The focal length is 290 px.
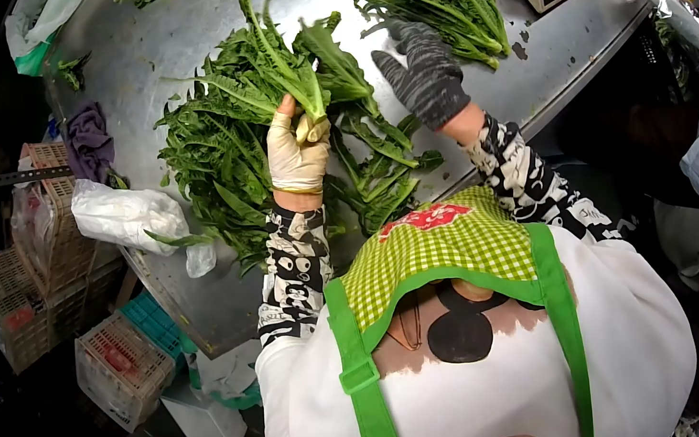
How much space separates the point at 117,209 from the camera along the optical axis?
0.450 meters

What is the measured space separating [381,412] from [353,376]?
0.123 ft

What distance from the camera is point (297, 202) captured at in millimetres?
352

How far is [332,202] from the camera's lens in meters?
0.495

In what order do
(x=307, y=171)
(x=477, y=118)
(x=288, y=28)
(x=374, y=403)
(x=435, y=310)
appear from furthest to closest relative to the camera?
(x=288, y=28) > (x=307, y=171) > (x=477, y=118) > (x=435, y=310) > (x=374, y=403)

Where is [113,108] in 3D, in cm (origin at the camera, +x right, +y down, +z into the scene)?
(-54.1, -24.7, 47.5)

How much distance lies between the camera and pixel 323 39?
0.404m

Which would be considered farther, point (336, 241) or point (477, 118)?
point (336, 241)

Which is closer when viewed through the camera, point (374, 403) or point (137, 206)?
point (374, 403)

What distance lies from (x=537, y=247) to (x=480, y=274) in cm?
6.3

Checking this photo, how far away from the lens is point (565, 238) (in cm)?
21.3

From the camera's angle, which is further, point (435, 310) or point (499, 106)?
point (499, 106)

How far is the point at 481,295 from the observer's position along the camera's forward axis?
21.5 cm

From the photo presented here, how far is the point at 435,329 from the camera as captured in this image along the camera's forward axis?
21.2 cm

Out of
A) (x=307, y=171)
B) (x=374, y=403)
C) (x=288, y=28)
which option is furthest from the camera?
(x=288, y=28)

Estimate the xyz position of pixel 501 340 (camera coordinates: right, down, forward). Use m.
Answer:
(0.110, 0.089, 0.177)

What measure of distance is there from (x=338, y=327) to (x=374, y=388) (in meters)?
0.069

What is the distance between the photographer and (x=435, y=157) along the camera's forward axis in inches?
18.31

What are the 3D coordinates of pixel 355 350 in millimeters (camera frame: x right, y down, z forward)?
(6, 107, 221)

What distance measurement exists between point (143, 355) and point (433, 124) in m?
1.477

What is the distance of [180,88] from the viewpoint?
464 mm

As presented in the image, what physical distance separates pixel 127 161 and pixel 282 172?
45.4 centimetres

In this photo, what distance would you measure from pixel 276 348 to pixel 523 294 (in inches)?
10.77
